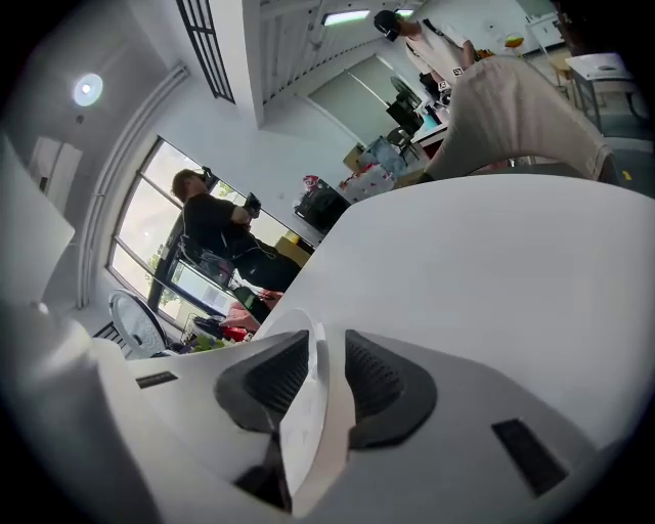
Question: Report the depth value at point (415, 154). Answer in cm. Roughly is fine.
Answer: 257 cm.

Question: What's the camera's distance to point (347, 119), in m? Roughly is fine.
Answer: 2.66 m.

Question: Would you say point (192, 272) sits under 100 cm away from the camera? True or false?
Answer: False.

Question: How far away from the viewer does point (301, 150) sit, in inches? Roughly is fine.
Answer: 102 in.

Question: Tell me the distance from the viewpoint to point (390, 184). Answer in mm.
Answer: 2196 mm.

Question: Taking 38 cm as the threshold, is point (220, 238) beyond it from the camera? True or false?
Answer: True.

